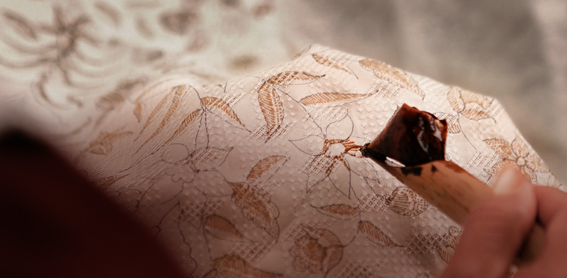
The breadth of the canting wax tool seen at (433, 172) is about 2.9 centimeters.
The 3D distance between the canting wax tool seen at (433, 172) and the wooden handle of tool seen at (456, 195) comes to 1.1 centimeters.
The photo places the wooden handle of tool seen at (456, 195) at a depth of 14.5 centimeters.
